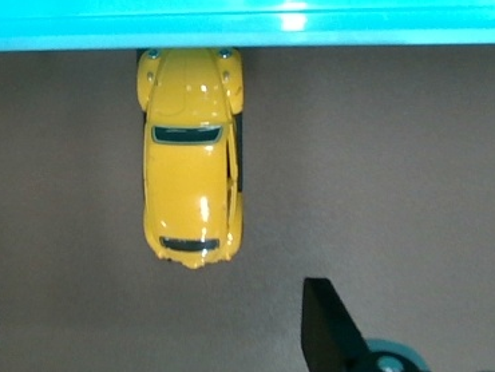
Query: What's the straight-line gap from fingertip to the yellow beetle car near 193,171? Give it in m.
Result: It measures 0.070 meters.
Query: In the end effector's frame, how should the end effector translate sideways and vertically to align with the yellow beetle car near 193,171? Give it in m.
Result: It's 0.014 meters right and 0.031 meters up.
